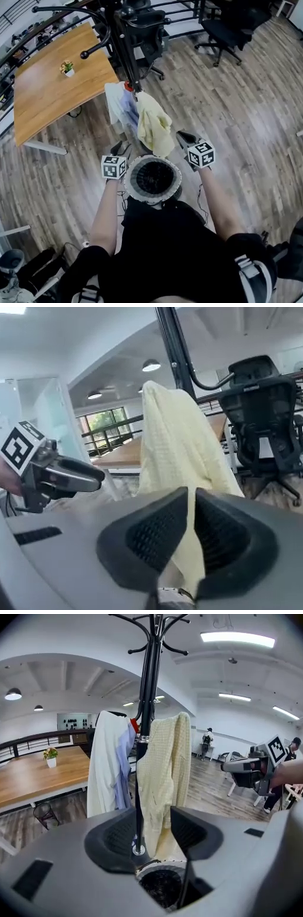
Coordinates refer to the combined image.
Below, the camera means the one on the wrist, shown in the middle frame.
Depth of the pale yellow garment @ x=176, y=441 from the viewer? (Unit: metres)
About 0.212 metres.
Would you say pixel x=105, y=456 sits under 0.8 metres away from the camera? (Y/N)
N.
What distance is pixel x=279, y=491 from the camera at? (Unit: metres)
About 1.013 metres.
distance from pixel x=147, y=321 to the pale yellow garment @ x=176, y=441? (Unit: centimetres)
About 206.6 centimetres.
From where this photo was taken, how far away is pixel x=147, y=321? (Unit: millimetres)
About 1376 millimetres.
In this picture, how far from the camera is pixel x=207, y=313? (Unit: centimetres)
About 283.3 centimetres.
